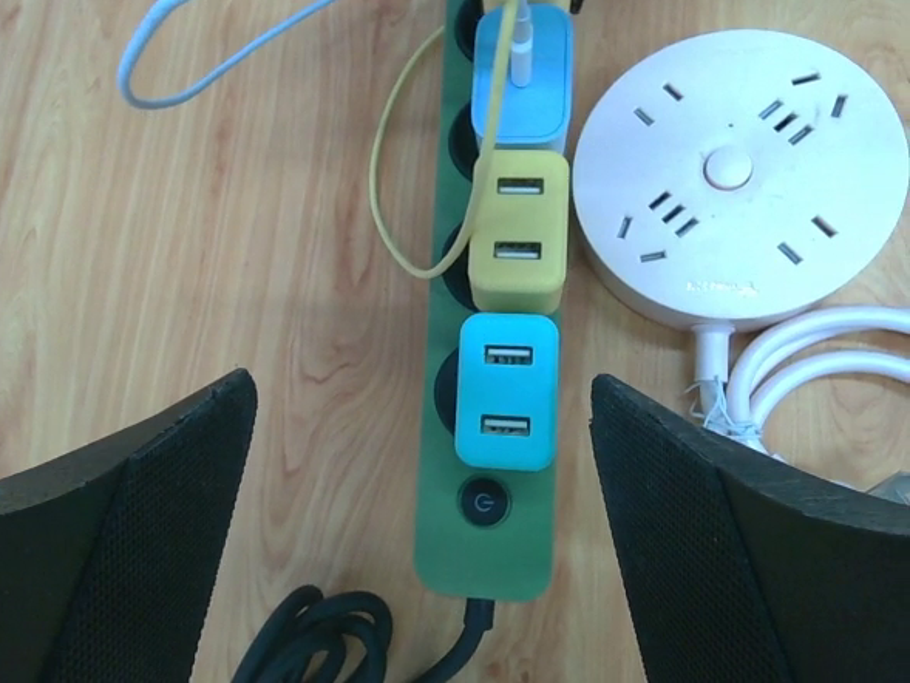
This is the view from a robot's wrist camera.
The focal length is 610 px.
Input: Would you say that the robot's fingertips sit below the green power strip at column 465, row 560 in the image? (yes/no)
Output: No.
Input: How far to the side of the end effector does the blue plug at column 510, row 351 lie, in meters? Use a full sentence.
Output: Measured sideways from the fingers, the position of the blue plug at column 510, row 351 is 0.023 meters right.
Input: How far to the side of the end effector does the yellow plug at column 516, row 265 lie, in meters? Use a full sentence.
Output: Measured sideways from the fingers, the position of the yellow plug at column 516, row 265 is 0.025 meters right.
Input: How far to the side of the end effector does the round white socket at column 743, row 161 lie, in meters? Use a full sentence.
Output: Measured sideways from the fingers, the position of the round white socket at column 743, row 161 is 0.103 meters right.
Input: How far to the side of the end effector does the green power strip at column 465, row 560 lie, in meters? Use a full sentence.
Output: Measured sideways from the fingers, the position of the green power strip at column 465, row 560 is 0.013 meters right.
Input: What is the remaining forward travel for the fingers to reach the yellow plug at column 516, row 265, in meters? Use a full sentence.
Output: The forward offset of the yellow plug at column 516, row 265 from the gripper's fingertips along the gripper's axis is 0.033 meters.
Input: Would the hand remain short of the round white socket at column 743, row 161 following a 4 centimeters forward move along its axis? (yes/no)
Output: yes
